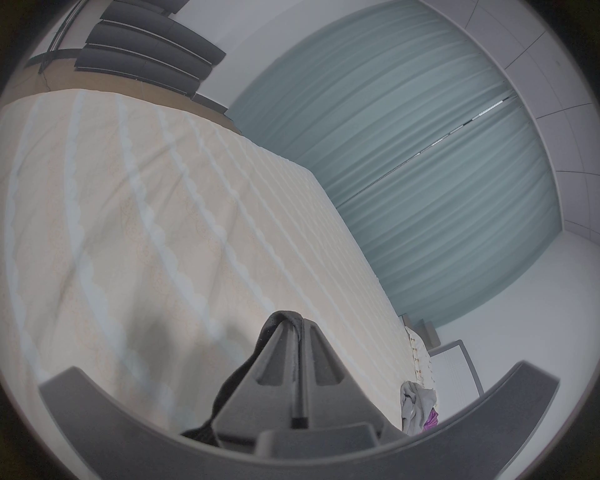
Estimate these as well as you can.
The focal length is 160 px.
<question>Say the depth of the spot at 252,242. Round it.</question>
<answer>10 inches.</answer>
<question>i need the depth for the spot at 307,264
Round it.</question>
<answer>14 inches.</answer>
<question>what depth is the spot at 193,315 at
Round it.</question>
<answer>5 inches.</answer>
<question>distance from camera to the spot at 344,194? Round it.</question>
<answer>52 inches.</answer>
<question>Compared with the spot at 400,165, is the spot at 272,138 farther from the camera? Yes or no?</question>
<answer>Yes.</answer>
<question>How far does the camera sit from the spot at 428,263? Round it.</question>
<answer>48 inches.</answer>
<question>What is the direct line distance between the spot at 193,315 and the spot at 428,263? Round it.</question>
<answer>65 inches.</answer>
